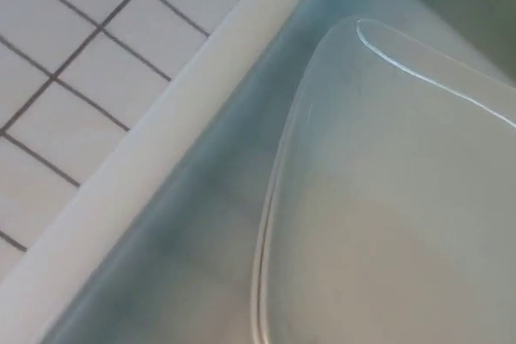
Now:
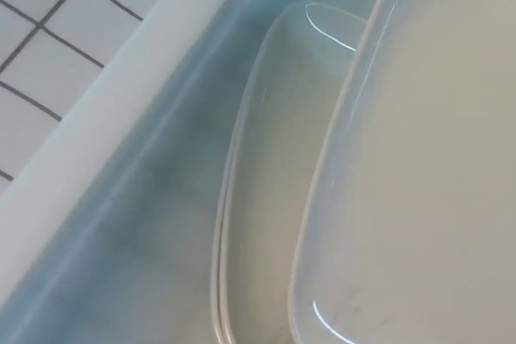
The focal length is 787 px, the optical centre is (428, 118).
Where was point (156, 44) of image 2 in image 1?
[222, 59]
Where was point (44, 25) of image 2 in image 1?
[105, 28]
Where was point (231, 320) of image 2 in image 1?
[270, 328]
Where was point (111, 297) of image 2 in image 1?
[155, 297]
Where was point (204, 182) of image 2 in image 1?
[249, 189]
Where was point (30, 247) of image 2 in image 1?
[97, 251]
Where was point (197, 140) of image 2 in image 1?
[244, 147]
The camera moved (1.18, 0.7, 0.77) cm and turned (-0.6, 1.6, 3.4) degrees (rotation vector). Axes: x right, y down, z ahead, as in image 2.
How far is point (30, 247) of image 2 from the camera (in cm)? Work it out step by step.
Match in image 1: (97, 251)
Lens distortion: small
Without the rotation = (97, 251) rotated by (0.6, -1.6, -3.4) degrees = (80, 264)
Shift in x = 80 - 30 = 50 px
Pixels from centre = 80 - 428 = -348 px
Depth = (focal length * move right - pixels from centre * move ahead) / shift = (787 * 1.18 - (-348) * 0.77) / 50 = (928.66 - (-267.96)) / 50 = 1196.62 / 50 = 23.9 cm
